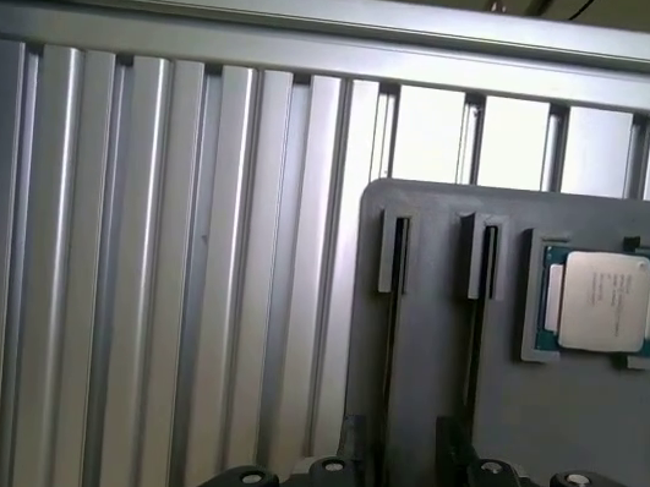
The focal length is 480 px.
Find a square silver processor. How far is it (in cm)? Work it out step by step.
Location: (604, 308)
Opposite edges: (600, 350), (609, 254)
Span in the image = √((609 − 600)² + (350 − 254)²) = 96 px
Actual span ≈ 4.1 cm
Depth = focal length × actual span / span in the image = 480 × 4.1 / 96 = 20.5 cm
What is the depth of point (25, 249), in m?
0.220
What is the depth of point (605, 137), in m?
0.223
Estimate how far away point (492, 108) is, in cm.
22.2
